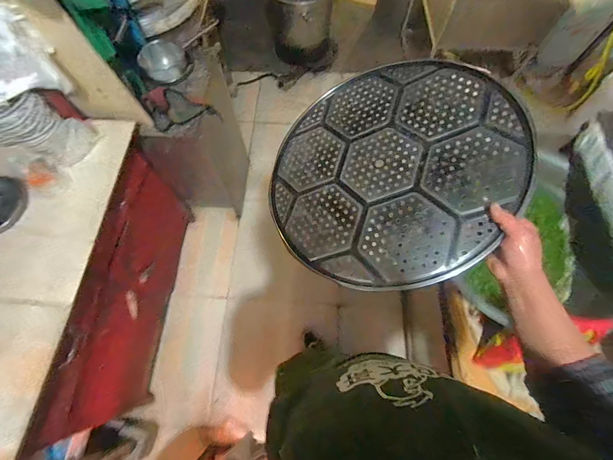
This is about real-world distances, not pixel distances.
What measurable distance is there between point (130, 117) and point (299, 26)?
1497 millimetres

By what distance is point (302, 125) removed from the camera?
0.76m

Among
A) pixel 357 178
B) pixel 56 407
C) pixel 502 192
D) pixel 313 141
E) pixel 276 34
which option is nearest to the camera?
pixel 502 192

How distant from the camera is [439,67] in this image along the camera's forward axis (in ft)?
2.12

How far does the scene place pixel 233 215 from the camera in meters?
1.76

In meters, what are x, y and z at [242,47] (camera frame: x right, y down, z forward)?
(-0.468, -1.334, 2.104)

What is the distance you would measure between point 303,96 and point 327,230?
201.8 centimetres

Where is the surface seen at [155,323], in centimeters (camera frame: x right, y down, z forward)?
(-81.0, 50.3, 154.8)

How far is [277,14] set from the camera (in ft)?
6.47

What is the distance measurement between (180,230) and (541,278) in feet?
5.28

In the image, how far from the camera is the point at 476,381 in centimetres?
96.1

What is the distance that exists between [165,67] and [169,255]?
3.116ft

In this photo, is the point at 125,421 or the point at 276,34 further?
the point at 276,34

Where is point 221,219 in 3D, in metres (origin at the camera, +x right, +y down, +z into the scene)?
(-0.508, -0.061, 1.731)

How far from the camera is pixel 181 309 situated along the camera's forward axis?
163.8cm

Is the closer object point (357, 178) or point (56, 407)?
point (357, 178)

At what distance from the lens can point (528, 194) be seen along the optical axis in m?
0.48

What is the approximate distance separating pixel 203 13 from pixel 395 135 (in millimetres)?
1390

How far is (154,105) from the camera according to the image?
38.28 inches

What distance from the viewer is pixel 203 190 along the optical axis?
63.44 inches

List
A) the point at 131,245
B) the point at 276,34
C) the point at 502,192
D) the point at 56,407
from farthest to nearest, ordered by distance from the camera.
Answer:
the point at 276,34 > the point at 131,245 > the point at 56,407 > the point at 502,192

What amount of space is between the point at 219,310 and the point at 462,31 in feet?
8.43
